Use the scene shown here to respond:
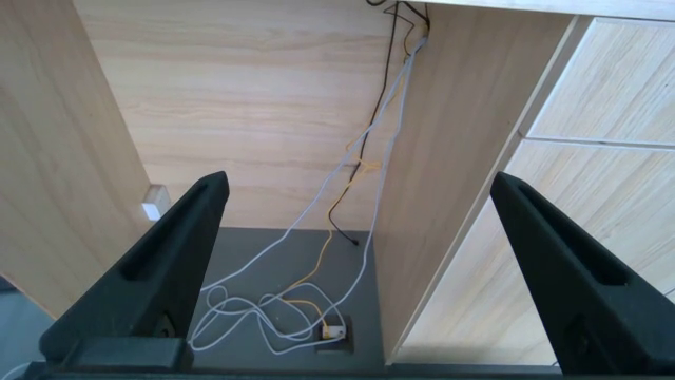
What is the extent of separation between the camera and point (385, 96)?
2.857 feet

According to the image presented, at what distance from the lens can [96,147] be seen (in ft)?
2.695

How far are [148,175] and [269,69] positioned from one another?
51.4cm

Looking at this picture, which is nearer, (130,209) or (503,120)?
(503,120)

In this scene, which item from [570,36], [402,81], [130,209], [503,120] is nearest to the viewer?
[570,36]

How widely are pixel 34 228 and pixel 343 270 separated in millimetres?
774

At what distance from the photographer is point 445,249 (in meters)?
0.594

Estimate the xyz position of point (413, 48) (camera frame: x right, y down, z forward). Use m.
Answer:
(0.165, -0.327, 0.765)

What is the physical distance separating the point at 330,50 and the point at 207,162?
481 mm

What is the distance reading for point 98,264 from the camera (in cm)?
86.1

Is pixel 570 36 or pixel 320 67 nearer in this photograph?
pixel 570 36

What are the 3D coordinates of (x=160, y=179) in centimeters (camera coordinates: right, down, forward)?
(-53.1, -6.1, 107.5)

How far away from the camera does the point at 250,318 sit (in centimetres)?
104.2

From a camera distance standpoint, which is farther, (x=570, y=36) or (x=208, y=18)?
(x=208, y=18)

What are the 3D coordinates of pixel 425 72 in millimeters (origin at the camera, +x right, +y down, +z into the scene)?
(182, -263, 734)

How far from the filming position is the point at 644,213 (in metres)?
0.492

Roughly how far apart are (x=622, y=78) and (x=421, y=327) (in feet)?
1.877

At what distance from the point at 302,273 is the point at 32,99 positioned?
30.52 inches

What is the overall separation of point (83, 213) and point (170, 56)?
401mm

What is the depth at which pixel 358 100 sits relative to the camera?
0.889 metres

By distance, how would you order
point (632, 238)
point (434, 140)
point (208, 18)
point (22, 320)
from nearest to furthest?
point (632, 238)
point (434, 140)
point (208, 18)
point (22, 320)

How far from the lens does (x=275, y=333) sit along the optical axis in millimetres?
1019

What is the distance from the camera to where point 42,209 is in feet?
2.250
